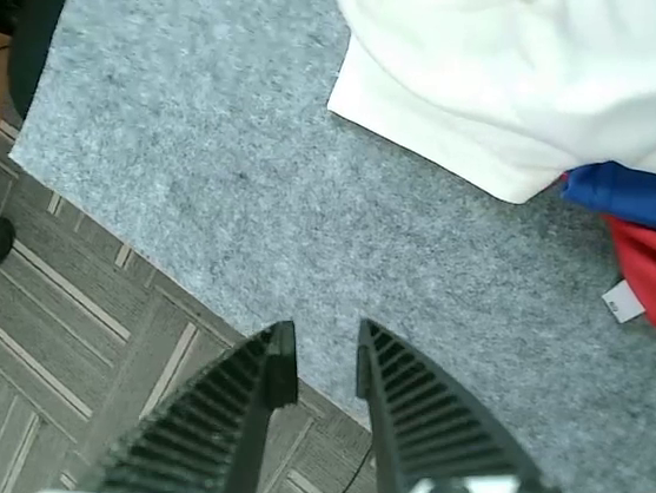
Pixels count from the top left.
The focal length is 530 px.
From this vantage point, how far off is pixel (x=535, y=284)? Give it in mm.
245 millimeters
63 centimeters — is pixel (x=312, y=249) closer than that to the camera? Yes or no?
Yes
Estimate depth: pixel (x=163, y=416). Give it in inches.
3.7 inches
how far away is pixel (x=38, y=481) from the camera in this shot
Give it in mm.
1331 millimeters
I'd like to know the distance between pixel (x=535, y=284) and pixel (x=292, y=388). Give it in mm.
160 millimeters
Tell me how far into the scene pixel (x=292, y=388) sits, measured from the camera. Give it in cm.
12.4 centimeters
